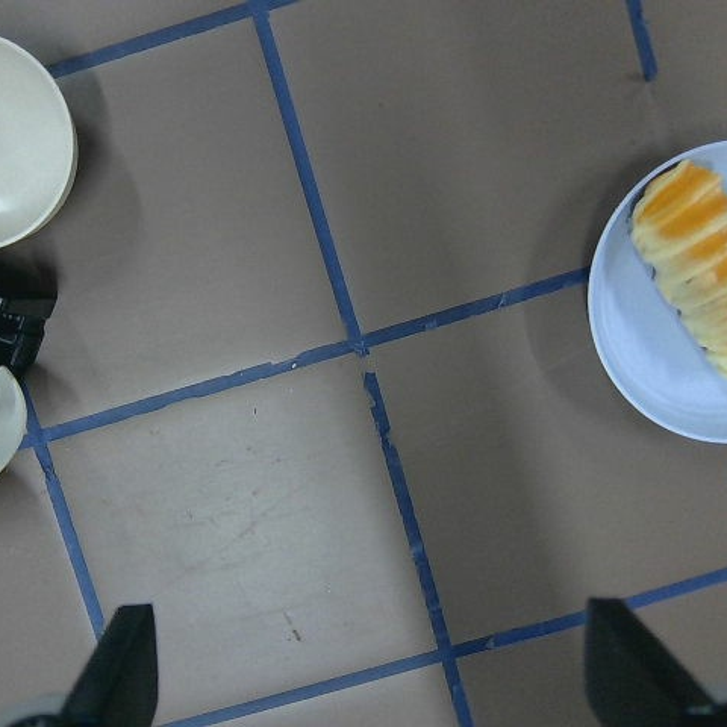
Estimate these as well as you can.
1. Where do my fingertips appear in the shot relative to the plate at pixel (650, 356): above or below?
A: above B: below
B: below
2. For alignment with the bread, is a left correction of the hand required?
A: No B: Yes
A: No
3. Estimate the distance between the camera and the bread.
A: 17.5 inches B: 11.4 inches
A: 17.5 inches
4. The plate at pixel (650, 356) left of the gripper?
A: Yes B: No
B: No
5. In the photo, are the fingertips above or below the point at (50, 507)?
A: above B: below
B: below
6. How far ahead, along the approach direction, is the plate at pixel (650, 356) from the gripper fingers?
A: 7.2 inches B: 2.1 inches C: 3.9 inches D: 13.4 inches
D: 13.4 inches
